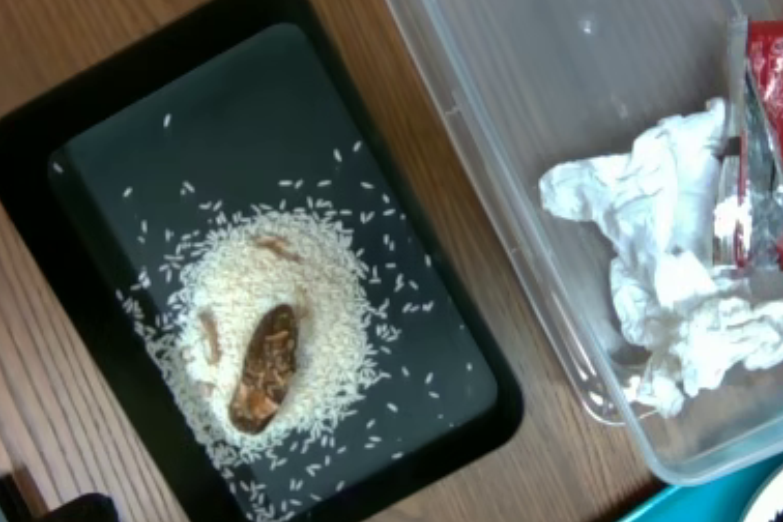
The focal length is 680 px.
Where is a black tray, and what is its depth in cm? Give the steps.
Location: (235, 73)
Endpoints: (124, 49), (381, 508)
Size in the image = √((381 - 124)² + (508 - 49)²) = 526 px
True size ≈ 28.2 cm
Depth = focal length × true size / size in the image = 680 × 28.2 / 526 = 36.5 cm
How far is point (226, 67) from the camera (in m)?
0.368
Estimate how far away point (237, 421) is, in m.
0.367
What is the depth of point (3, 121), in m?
0.336
